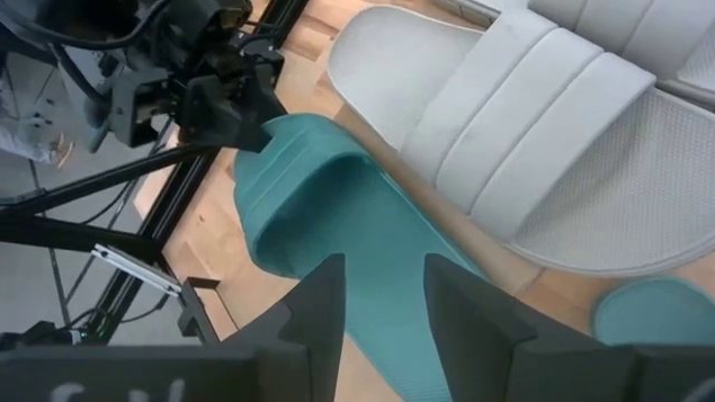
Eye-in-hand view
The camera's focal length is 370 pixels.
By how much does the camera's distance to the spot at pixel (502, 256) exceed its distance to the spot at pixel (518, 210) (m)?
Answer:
0.037 m
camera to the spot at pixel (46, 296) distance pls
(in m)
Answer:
2.829 m
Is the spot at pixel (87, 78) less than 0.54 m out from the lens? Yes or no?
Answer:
yes
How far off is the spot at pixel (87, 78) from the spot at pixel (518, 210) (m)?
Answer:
0.347 m
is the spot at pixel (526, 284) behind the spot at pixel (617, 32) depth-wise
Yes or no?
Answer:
yes
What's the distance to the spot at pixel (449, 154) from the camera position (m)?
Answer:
0.190 m
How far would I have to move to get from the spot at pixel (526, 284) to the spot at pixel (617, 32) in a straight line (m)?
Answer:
0.130 m
